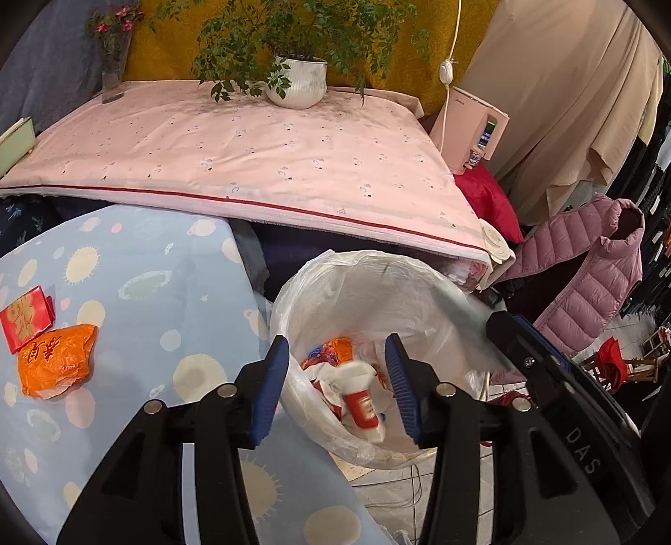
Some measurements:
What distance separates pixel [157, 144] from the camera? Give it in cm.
36.5 centimeters

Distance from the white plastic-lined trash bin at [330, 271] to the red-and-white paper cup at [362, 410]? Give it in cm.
25.5 centimeters

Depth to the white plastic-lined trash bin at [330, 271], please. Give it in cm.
30.8 centimeters

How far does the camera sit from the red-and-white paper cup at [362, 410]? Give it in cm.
39.7 centimeters

